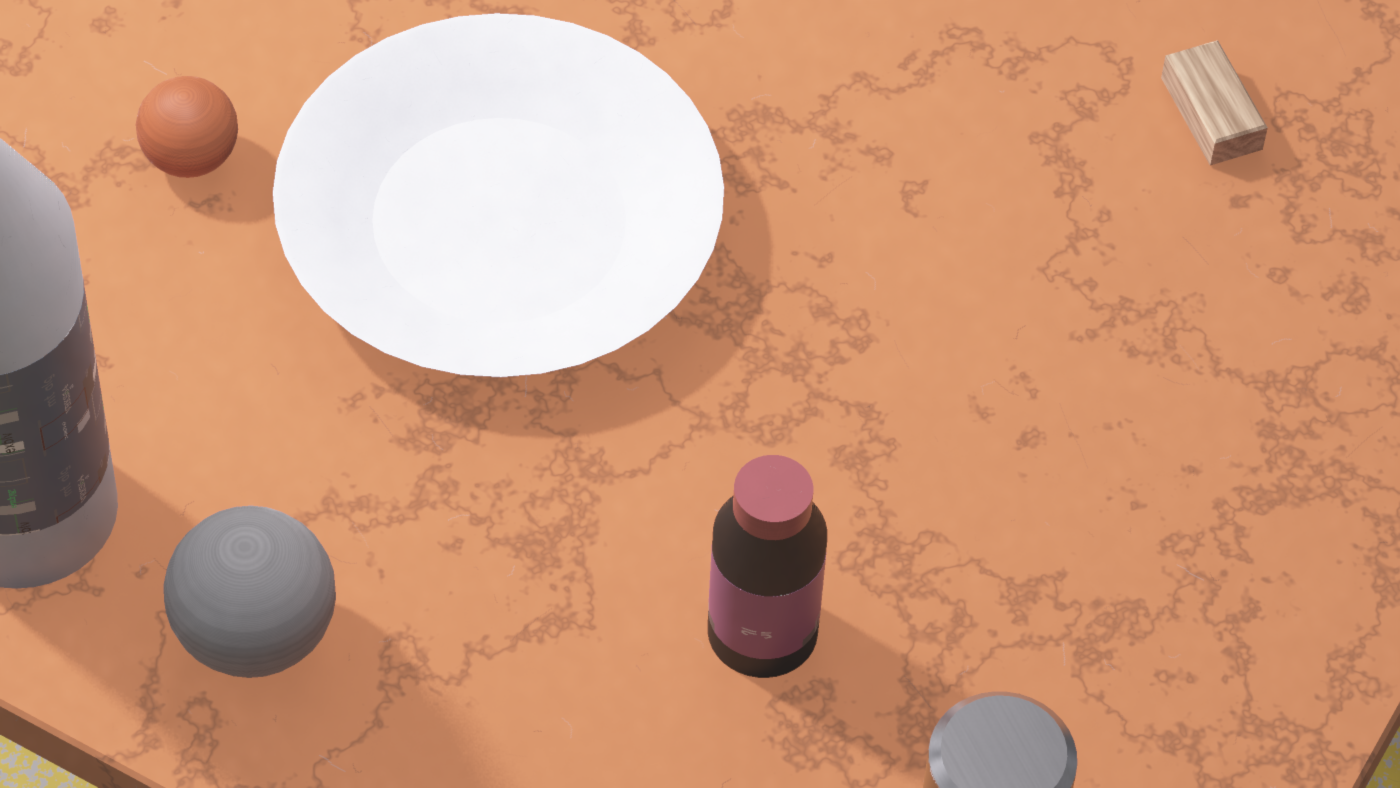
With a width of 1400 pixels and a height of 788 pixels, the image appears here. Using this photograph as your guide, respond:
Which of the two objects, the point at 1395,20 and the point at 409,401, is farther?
the point at 1395,20

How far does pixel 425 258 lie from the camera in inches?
70.52

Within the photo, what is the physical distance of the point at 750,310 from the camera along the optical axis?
1.79 metres

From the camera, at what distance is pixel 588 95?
6.007 ft

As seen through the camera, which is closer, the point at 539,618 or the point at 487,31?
the point at 539,618

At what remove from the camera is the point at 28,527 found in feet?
5.47

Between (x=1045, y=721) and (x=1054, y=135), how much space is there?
1.276 ft

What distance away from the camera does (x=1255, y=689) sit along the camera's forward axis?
1.69 m

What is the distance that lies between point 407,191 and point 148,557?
8.05 inches

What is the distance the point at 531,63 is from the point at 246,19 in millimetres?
130

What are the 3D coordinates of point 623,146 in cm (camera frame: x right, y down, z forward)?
(-3.2, -10.5, 182.1)

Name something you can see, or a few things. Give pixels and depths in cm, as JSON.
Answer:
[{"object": "block", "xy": [1214, 102], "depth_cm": 183.1}]

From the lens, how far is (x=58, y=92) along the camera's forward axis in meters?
1.84

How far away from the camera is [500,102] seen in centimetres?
183.4

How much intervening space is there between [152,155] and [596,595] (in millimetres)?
274

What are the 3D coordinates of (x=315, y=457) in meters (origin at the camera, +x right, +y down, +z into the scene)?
(-0.156, 0.026, 1.740)

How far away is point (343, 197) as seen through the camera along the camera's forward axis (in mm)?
1801
